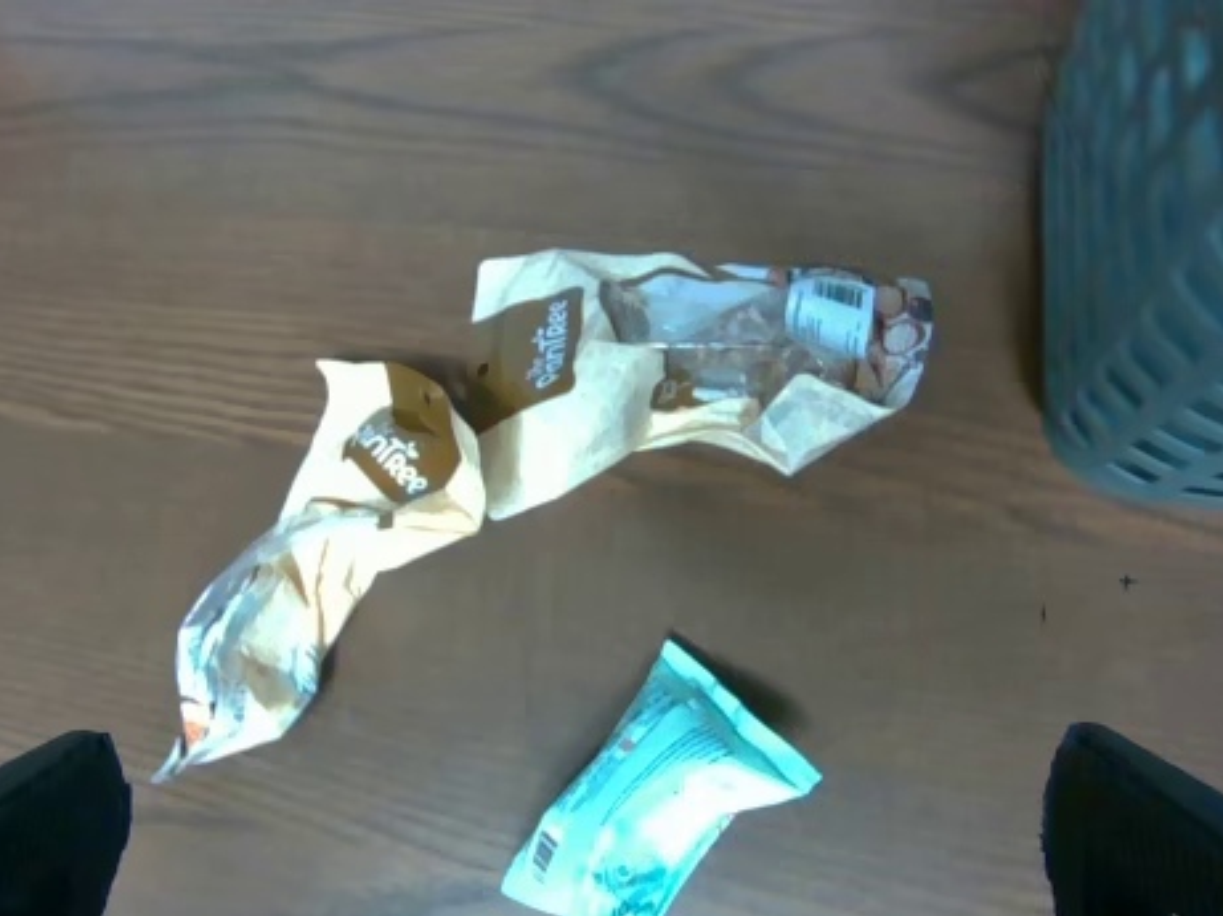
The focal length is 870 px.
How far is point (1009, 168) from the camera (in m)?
0.444
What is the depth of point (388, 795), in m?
0.391
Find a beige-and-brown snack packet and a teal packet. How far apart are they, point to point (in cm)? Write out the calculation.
Beige-and-brown snack packet: pixel (386, 492), depth: about 39.0 cm
Teal packet: pixel (693, 765), depth: about 33.7 cm
Difference across the image: about 16.7 cm
Depth difference = 39.0 - 33.7 = 5.3 cm
Distance = sqrt(difference across the image^2 + depth difference^2) = sqrt(16.7^2 + 5.3^2) = 17.5 cm
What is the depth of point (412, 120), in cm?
51.5
